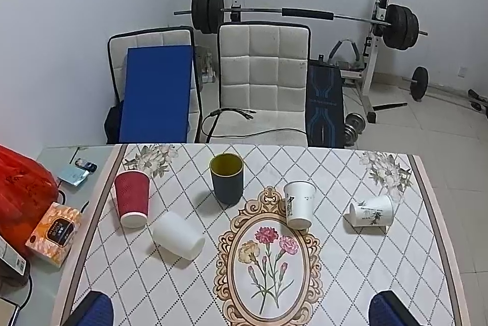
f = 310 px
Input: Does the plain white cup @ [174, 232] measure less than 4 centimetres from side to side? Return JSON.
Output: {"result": false}
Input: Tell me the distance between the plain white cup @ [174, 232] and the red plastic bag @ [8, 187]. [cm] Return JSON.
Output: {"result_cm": 42.5}
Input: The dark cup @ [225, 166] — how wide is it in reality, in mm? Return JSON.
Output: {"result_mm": 66}
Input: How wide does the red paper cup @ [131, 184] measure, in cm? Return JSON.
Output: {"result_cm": 7.2}
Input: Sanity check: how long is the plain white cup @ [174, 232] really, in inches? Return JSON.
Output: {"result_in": 4.3}
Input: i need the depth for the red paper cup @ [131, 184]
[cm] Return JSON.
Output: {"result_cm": 66.3}
